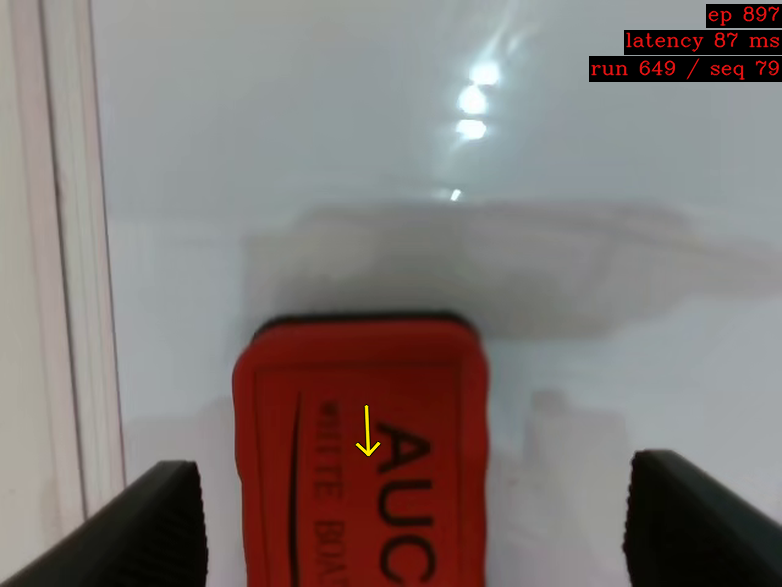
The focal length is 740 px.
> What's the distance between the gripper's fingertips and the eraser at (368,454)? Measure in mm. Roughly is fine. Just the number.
34
